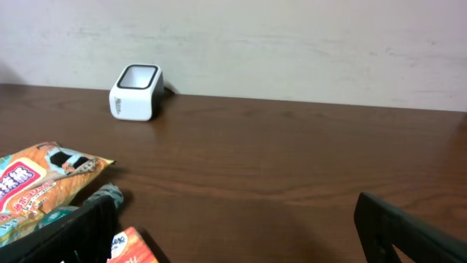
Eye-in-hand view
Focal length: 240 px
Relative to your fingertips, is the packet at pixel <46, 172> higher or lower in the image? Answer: Higher
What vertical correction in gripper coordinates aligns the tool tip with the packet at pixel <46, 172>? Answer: Down 9.2 cm
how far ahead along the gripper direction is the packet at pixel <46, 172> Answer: 16.2 cm
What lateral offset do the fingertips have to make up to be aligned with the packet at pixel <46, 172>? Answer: Left 22.4 cm
